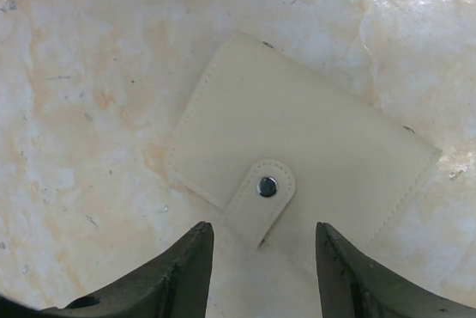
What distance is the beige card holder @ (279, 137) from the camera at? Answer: Approximately 16.8 cm.
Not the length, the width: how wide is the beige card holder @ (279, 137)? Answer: Something like 11.1 cm.
